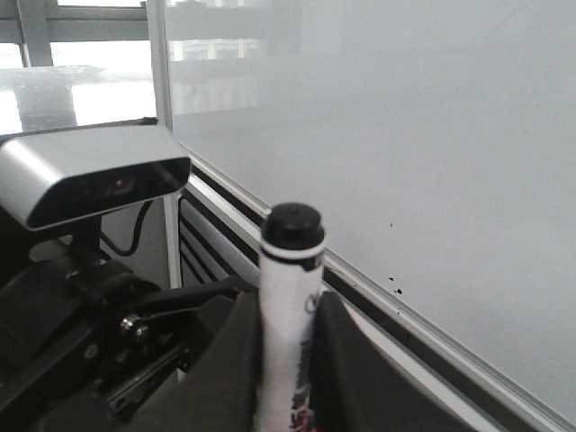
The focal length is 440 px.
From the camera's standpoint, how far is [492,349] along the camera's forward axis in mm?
300

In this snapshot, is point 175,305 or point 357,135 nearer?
point 175,305

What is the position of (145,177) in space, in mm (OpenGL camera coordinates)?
(-57, 11, -172)

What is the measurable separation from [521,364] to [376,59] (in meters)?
0.230

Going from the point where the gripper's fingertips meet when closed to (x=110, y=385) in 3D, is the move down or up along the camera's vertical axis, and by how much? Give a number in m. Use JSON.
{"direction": "down", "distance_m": 0.037}

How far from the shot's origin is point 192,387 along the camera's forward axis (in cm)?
7.3

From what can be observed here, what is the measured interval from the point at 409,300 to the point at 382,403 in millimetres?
301

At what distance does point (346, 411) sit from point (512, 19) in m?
0.244

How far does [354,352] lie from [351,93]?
0.299 meters

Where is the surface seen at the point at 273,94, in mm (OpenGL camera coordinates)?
(-19, 113, -448)

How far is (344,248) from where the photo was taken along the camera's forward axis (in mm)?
408

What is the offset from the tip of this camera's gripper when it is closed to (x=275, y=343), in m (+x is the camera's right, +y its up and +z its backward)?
(-0.004, -0.001, 0.013)

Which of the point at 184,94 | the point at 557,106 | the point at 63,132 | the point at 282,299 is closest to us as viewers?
the point at 282,299

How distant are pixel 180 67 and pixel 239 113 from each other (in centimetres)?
17.0

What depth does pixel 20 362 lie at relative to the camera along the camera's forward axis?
5.87 inches

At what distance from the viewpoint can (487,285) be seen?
292mm

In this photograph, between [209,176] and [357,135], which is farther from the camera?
[209,176]

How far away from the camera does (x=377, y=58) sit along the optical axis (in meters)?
0.326

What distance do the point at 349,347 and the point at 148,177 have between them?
11.7 cm

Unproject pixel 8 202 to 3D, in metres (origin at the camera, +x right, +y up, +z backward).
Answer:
(-0.095, 0.001, -0.149)

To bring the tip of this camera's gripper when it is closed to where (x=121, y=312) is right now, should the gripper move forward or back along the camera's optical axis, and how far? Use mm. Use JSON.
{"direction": "forward", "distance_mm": 57}

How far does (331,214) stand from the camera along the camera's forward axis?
41.2 cm

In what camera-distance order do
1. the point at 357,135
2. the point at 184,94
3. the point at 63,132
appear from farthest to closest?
the point at 184,94
the point at 357,135
the point at 63,132

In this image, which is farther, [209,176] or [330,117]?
[209,176]

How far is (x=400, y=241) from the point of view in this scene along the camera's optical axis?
1.137 feet

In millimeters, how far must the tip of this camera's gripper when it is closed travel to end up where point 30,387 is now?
84

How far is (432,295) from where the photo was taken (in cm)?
33.3
